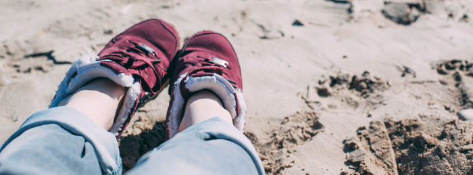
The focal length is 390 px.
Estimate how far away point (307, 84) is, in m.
0.578
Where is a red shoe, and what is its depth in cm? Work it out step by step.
Position in the image: (128, 67)
Edge pixels: (49, 107), (178, 36)
Size in the image = sqrt((178 - 49)^2 + (107 - 36)^2) = 147 px
Real size: about 19.0 cm
Depth = focal length * real size / size in the image = 390 * 19.0 / 147 = 50.4 cm
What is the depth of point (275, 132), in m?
0.494
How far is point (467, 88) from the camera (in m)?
0.544
